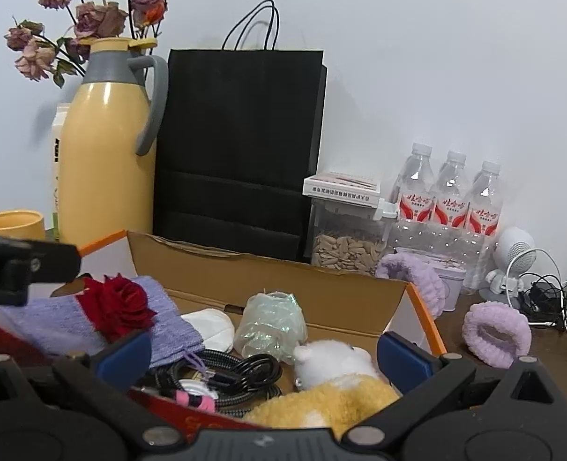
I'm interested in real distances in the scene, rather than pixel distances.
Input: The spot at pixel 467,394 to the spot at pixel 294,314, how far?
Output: 8.4 in
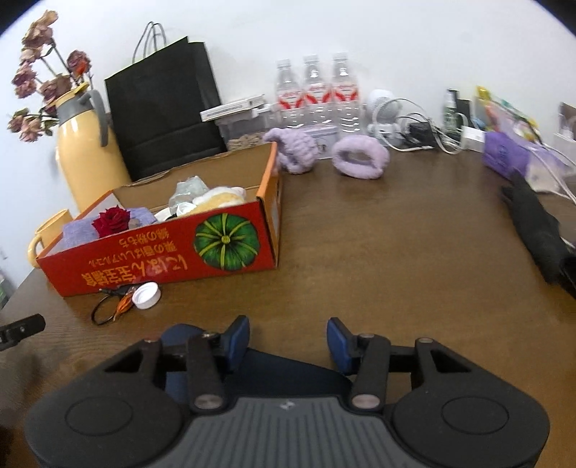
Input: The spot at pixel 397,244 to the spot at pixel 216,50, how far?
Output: 23.9 in
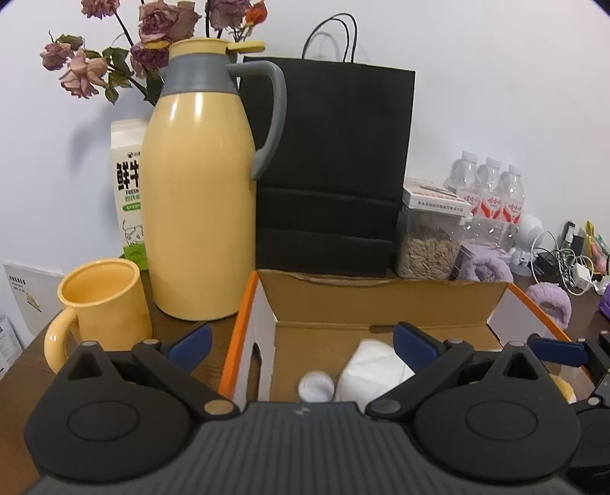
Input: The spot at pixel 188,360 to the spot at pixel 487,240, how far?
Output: 23.0 in
